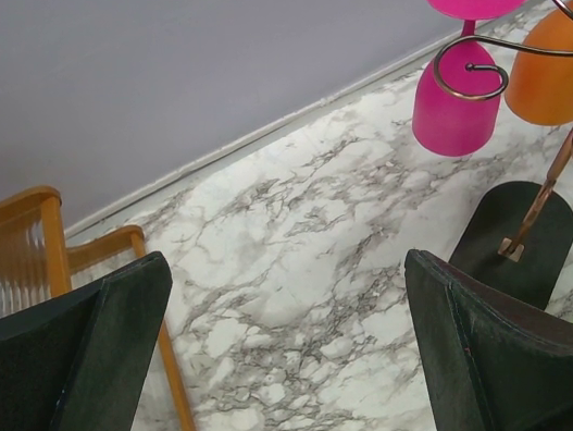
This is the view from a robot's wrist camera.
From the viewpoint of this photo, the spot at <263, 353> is 53.5 cm away.
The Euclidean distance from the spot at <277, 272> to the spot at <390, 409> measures 22.0 cm.
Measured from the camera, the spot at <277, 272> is 58.5 cm away.
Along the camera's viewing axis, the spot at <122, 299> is 11.3 cm out.
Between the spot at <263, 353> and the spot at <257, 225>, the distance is 18.2 cm.
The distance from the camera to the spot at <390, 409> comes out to 47.6 cm.
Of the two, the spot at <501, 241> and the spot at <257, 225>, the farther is the spot at <257, 225>.
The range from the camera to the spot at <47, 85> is 51.5 cm.
